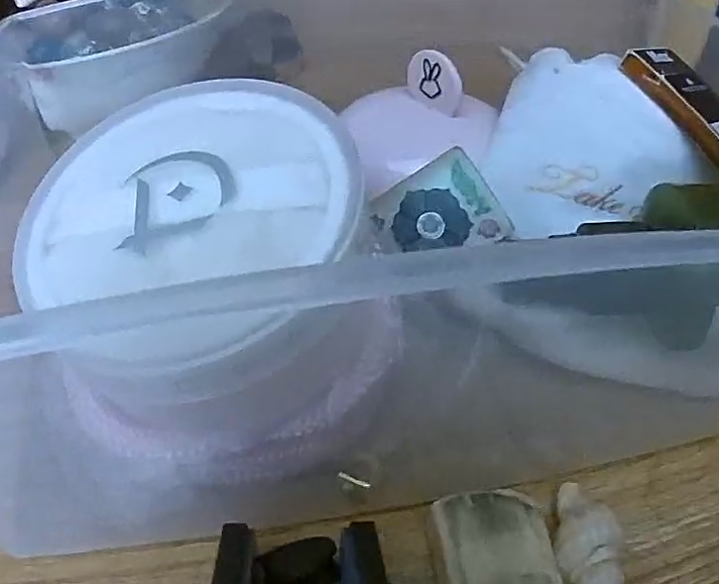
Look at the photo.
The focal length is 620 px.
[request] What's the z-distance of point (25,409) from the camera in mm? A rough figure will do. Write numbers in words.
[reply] Seventy-nine millimetres.
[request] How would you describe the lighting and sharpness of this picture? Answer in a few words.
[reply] Dim, cool light; slightly blurry
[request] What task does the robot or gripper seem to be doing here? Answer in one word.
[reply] Tidying
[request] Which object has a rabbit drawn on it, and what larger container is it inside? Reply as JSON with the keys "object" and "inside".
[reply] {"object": "pink item with a round tab", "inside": "clear plastic bin"}
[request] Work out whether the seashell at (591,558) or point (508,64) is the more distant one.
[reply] Point (508,64).
